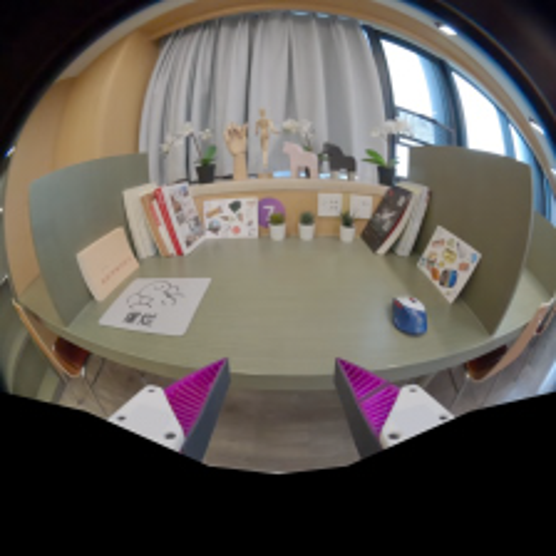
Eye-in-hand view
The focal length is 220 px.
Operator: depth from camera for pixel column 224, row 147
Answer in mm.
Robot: Around 947 mm.
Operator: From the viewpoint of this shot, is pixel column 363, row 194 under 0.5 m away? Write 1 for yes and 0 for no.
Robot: 0
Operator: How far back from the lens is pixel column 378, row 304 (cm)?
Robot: About 42.9 cm.
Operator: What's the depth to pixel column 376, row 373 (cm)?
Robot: Roughly 29.1 cm from the viewpoint.
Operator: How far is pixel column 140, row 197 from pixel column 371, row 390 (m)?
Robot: About 0.771 m, straight-line.
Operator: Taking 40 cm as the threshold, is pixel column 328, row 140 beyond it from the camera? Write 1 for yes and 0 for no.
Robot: 1
